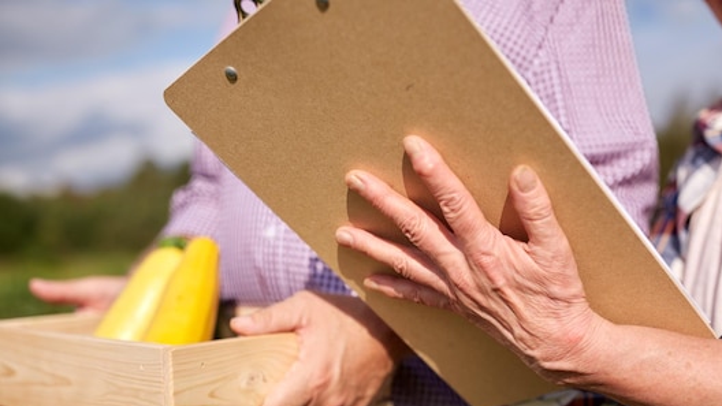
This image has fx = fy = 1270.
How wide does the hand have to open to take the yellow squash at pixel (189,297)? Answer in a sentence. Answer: I'd estimate 5 centimetres.
